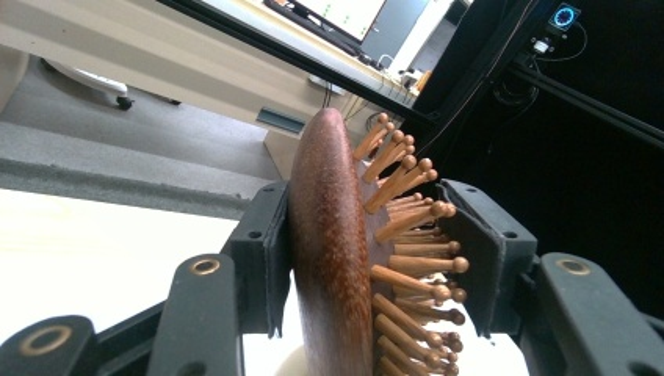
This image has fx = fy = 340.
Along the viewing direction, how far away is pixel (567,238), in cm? 111.5 centimeters.
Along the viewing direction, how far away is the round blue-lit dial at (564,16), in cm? 115.9 centimeters.
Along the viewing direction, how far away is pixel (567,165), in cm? 113.9 centimeters.
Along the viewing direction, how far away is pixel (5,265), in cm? 21.7 centimeters.
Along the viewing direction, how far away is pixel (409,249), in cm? 10.3 centimeters.
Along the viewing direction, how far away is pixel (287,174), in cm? 181.6 centimeters.
